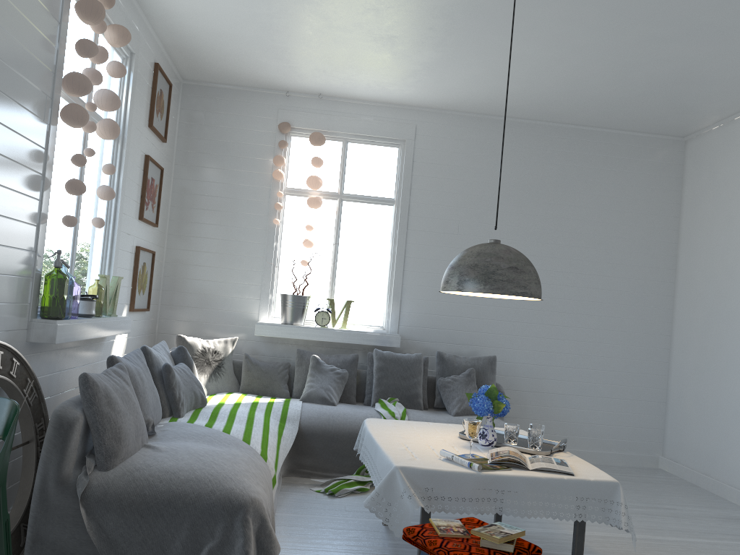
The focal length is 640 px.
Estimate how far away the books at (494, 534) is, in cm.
257.3
